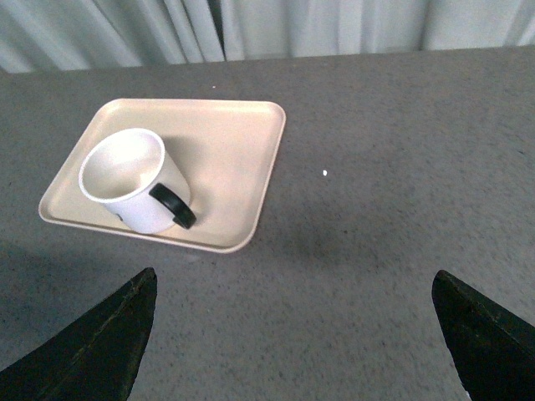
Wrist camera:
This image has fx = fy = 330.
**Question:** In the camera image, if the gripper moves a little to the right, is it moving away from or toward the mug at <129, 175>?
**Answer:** away from

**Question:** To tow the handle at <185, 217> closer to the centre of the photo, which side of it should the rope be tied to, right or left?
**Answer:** right

